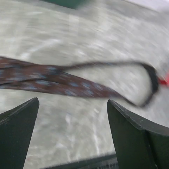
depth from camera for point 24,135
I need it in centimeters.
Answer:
11.0 cm
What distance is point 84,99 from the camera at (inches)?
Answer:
14.7 in
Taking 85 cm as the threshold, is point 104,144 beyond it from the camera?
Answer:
nope
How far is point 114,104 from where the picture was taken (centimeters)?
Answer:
12.5 cm
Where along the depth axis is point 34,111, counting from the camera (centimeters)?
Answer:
13.3 cm
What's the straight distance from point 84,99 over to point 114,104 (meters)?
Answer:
0.252 m
